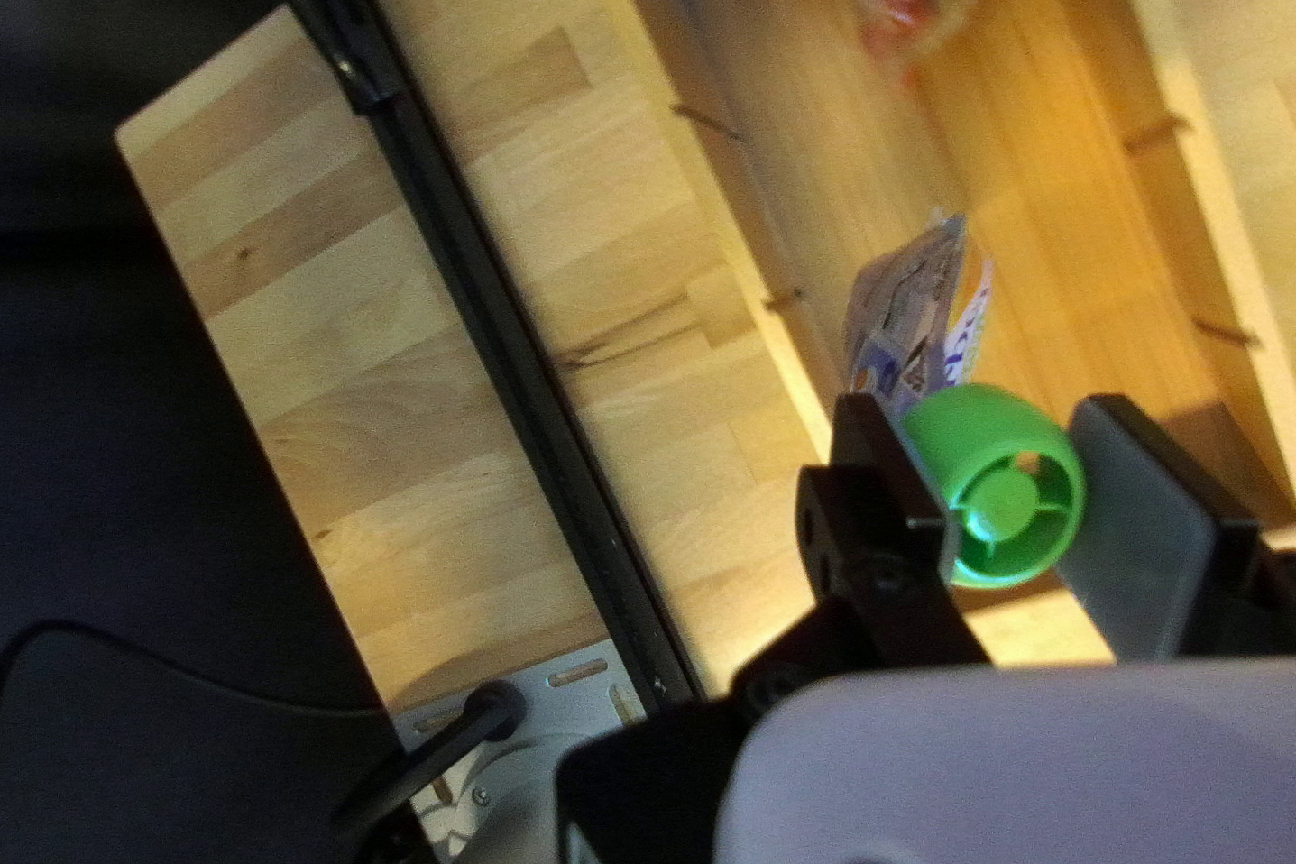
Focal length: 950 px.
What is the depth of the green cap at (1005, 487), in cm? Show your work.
Physical span ≈ 3.1 cm
Edges: (971, 384), (1034, 576)
Apparent span = sqrt((1034 - 971)^2 + (576 - 384)^2) = 202 px
Distance from the camera = focal length * physical span / apparent span = 950 * 3.1 / 202 = 14.6 cm
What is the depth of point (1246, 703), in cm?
7.7
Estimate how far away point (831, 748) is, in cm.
7.5
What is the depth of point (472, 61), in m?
0.39
